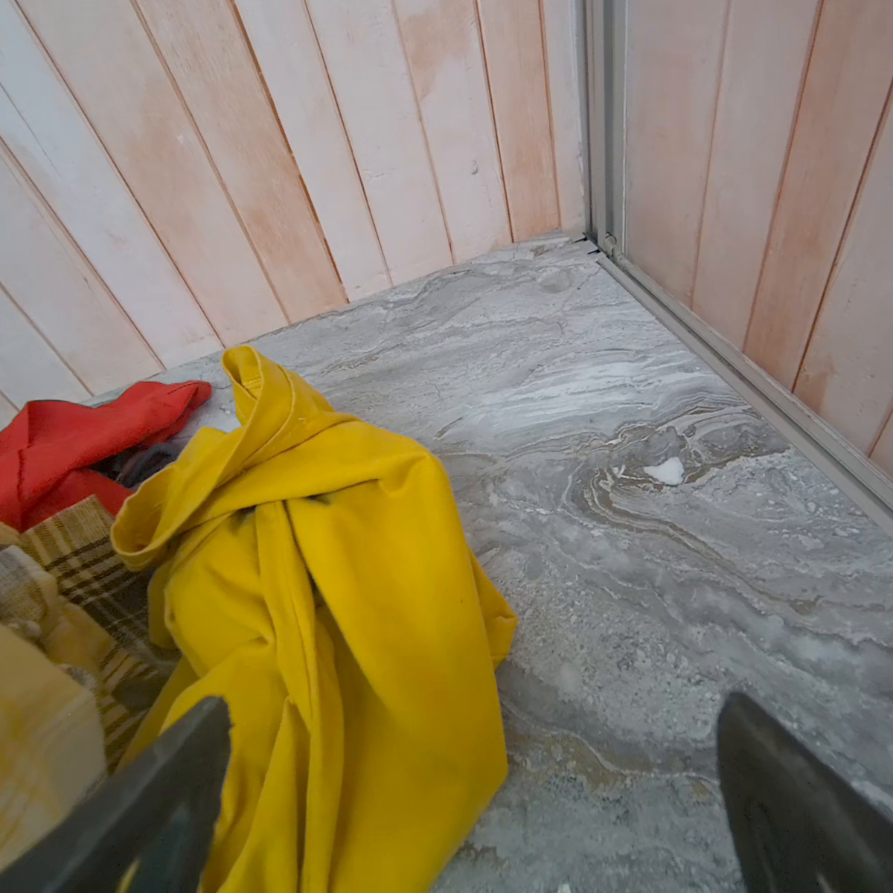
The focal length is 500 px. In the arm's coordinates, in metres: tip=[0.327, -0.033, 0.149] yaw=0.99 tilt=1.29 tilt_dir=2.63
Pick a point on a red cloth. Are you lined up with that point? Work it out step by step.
Red cloth: pixel (11, 478)
Spot straight below the gripper: (551, 860)
Gap right in the picture ≈ -0.296 m
Gap up in the picture ≈ 0.172 m
Picture right, in the arm's axes = (cos(yaw), sin(yaw)) = (cos(0.99), sin(0.99)) = (0.549, 0.836)
Picture up, in the arm's axes = (-sin(yaw), cos(yaw)) = (-0.836, 0.549)
Move = gap right × picture right + gap up × picture up = -0.296 × (0.549, 0.836) + 0.172 × (-0.836, 0.549) = (-0.306, -0.153) m
Target = tip + move = (0.327, -0.033) + (-0.306, -0.153) = (0.021, -0.186) m
Distance to move = √((-0.306)² + (-0.153)²) = 0.342 m
Lined up (within 0.02 m)? 0.342 ≥ 0.02, so no
